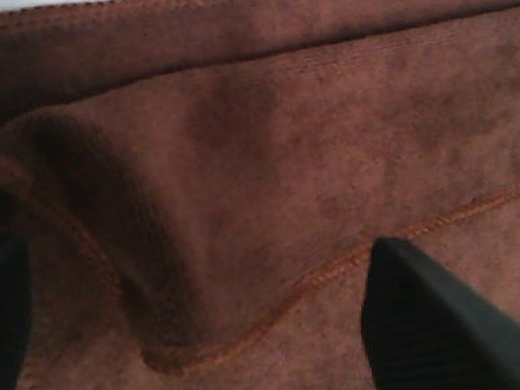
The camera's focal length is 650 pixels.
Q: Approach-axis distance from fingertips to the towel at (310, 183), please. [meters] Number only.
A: 0.067
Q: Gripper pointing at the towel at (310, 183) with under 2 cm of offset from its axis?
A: no
